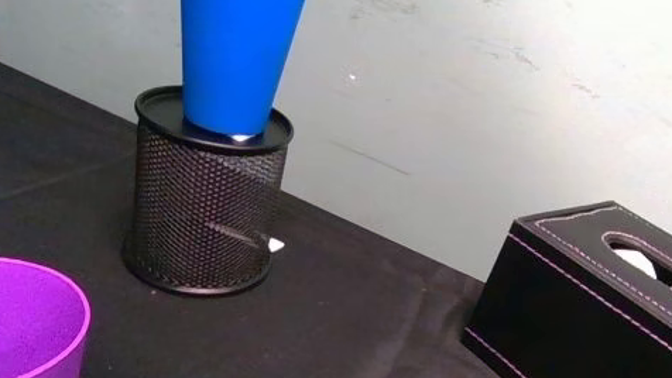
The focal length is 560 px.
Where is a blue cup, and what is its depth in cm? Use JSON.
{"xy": [242, 6], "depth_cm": 25.9}
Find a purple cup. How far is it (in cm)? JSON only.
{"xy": [28, 312], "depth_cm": 19.4}
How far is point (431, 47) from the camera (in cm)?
65.2
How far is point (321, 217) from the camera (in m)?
0.452
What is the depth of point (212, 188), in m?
0.293
